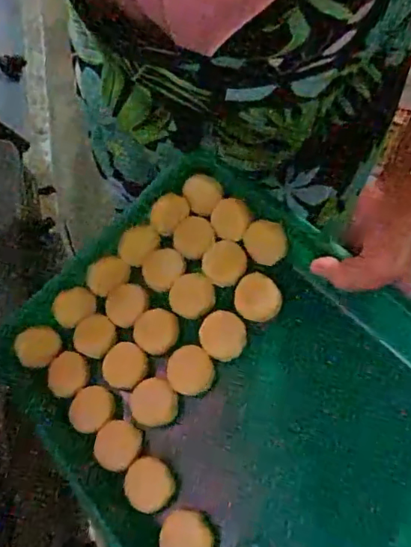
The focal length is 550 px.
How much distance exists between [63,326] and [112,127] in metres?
0.21

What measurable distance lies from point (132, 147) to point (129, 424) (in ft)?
0.92

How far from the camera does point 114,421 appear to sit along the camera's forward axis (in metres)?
0.45

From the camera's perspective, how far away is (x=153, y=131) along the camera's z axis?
55.0cm

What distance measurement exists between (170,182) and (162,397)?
0.23m

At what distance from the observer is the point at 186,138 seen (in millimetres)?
554

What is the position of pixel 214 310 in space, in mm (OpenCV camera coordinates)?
(7, 31, 459)

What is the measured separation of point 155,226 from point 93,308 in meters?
0.09

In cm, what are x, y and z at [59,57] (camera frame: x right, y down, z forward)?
(-24.4, -36.2, 90.3)

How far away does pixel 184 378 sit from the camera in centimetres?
44.7

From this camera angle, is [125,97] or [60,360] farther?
[125,97]

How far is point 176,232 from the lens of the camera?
0.50 metres

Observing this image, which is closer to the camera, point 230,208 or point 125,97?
point 230,208

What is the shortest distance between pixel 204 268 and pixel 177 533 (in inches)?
8.31

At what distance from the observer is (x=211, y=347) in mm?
448

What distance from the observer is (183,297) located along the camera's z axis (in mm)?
477

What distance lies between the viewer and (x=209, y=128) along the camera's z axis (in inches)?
21.47

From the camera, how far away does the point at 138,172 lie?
0.58 metres

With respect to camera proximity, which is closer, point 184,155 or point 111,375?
point 111,375

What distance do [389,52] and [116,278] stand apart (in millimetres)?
322

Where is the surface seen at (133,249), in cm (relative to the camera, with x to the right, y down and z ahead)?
(-6.5, -2.2, 49.2)
